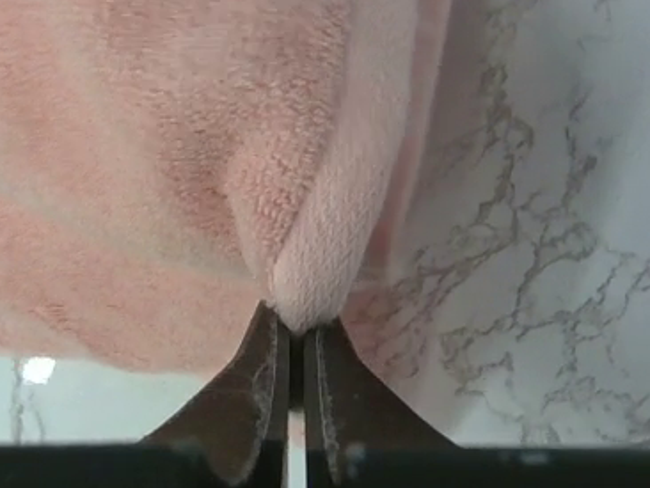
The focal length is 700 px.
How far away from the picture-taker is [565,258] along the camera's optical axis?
0.170 metres

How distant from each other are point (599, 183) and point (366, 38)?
7.0cm

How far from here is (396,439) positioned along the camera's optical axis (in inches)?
3.14

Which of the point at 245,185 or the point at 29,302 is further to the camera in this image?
the point at 29,302

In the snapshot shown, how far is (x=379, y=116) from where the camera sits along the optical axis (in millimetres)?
130

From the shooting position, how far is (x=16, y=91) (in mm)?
151

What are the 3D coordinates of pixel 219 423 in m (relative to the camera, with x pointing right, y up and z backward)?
(-0.013, -0.022, -0.085)

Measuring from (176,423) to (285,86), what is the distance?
0.067m

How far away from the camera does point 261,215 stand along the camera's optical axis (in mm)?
128

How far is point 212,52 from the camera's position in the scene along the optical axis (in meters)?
0.130

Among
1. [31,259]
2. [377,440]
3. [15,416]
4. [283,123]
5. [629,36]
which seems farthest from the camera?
[15,416]

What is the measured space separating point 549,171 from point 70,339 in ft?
0.449

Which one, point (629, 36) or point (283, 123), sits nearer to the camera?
point (283, 123)

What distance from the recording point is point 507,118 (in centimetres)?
17.6

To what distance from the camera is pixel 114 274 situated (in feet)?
0.590

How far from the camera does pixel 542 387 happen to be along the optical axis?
0.173m

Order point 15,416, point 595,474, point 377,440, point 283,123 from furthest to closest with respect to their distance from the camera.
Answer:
point 15,416, point 283,123, point 377,440, point 595,474

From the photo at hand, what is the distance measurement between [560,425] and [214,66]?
0.118m

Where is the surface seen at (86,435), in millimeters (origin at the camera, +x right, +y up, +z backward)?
(-90, -72, -262)

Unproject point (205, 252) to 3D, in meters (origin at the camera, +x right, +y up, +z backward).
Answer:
(-0.026, -0.002, -0.152)

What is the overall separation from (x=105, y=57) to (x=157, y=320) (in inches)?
3.02

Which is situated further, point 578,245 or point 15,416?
point 15,416

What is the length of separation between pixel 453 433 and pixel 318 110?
10.1 cm
